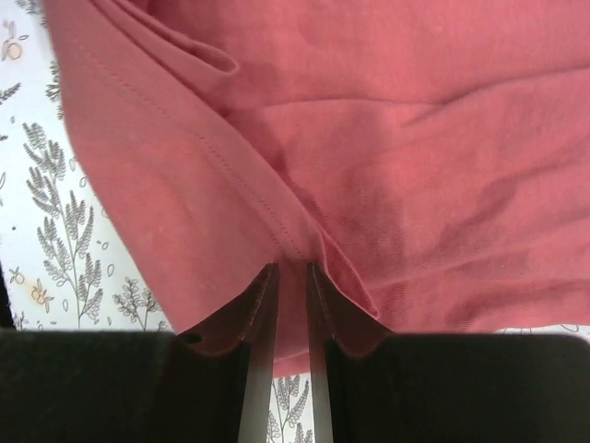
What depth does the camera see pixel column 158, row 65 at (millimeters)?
The depth is 136 mm.

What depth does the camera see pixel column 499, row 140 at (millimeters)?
The depth is 138 mm.

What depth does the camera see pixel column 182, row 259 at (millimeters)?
The depth is 159 mm.

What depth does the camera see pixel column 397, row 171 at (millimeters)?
The depth is 146 mm.

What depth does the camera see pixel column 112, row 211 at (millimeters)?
The depth is 156 mm.

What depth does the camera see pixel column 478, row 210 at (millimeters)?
The depth is 142 mm.

